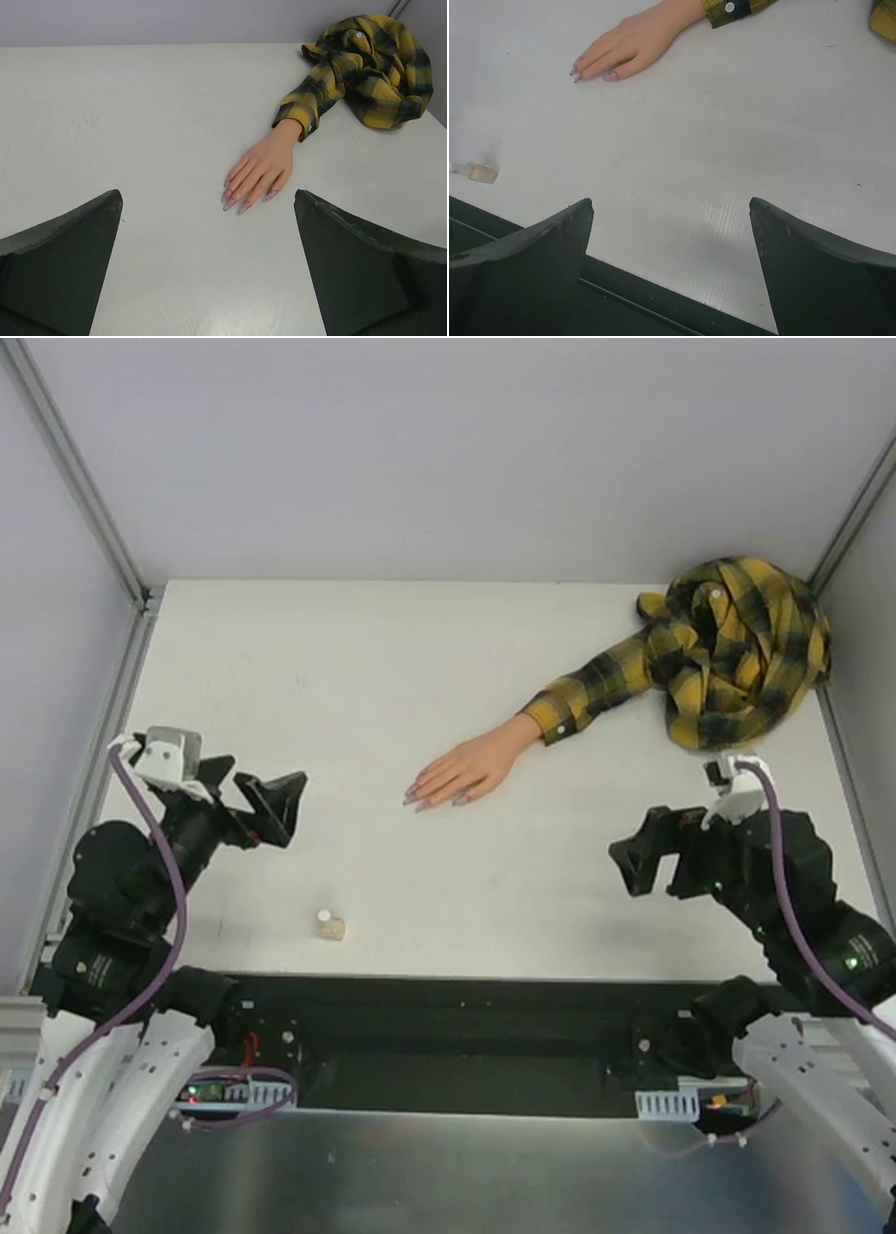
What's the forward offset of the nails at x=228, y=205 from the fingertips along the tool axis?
approx. 6.3 inches

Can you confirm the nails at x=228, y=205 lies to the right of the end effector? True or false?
true

